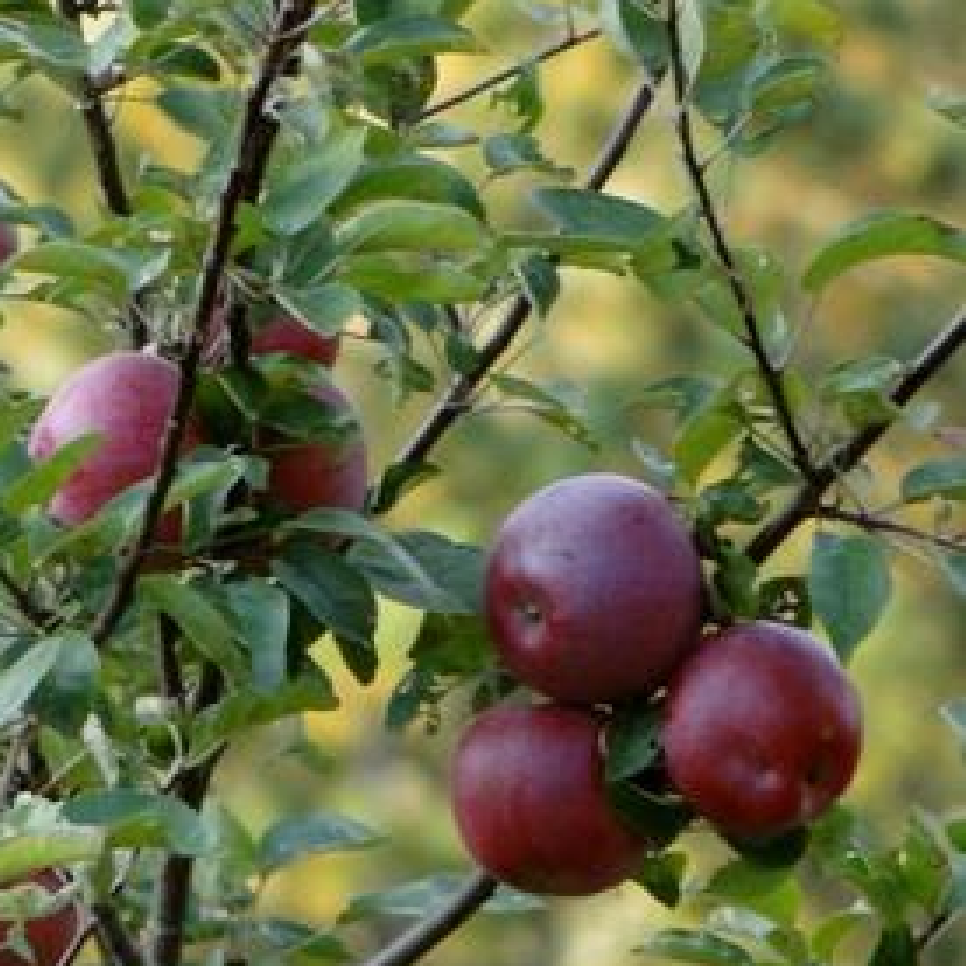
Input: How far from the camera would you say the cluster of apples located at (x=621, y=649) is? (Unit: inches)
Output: Approximately 63.1in.
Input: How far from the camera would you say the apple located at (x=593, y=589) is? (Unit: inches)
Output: Approximately 62.5in.
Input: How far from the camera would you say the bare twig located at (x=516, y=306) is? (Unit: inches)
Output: Approximately 68.3in.
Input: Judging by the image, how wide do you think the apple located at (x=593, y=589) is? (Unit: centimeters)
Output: Approximately 7.5cm.
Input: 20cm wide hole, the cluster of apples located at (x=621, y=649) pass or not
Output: Yes.
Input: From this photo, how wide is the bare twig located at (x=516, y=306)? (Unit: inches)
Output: Approximately 0.3in.
